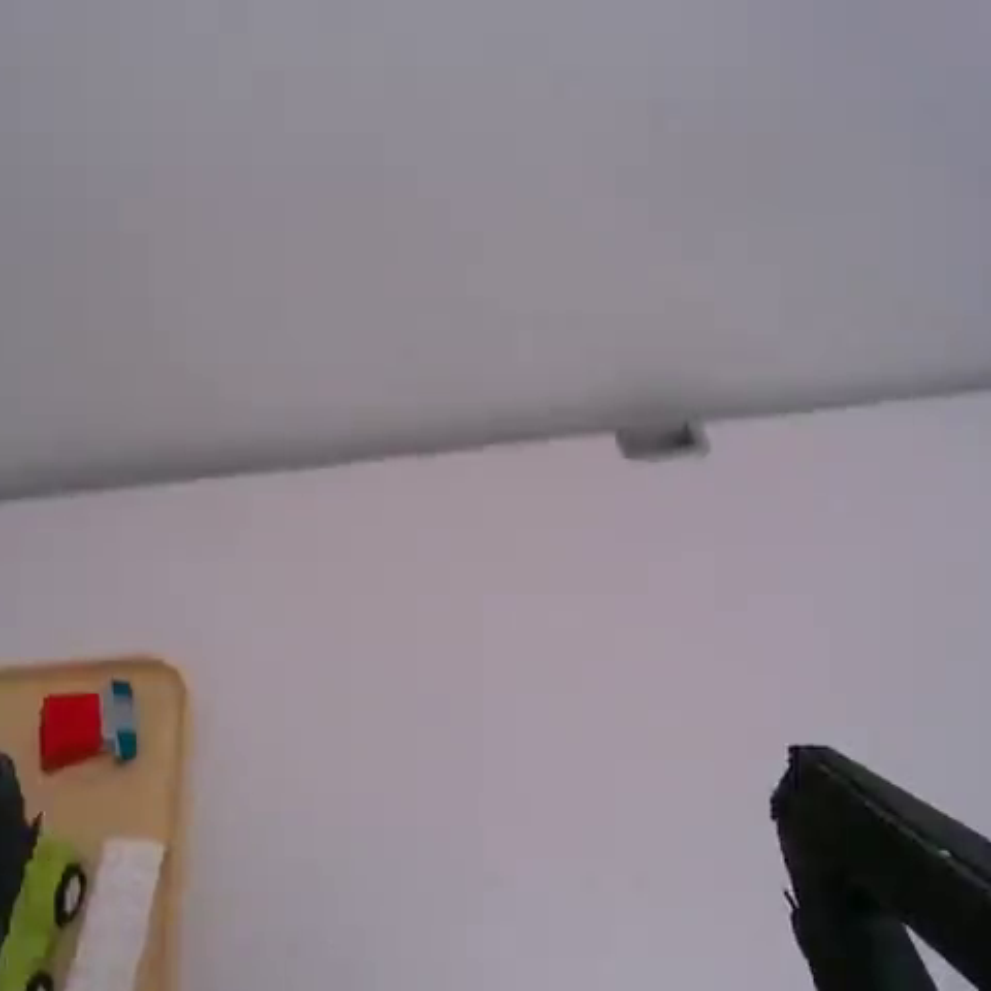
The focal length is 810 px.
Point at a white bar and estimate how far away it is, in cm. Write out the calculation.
Position in the image: (118, 913)
Edges: (86, 909), (150, 926)
Apparent span = sqrt((150 - 86)**2 + (926 - 909)**2) = 66 px
Actual span ~ 3.3 cm
Distance from the camera = focal length * actual span / apparent span = 810 * 3.3 / 66 = 40.5 cm
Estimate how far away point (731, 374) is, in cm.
62.0
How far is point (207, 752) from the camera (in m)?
0.46
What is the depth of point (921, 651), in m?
0.49
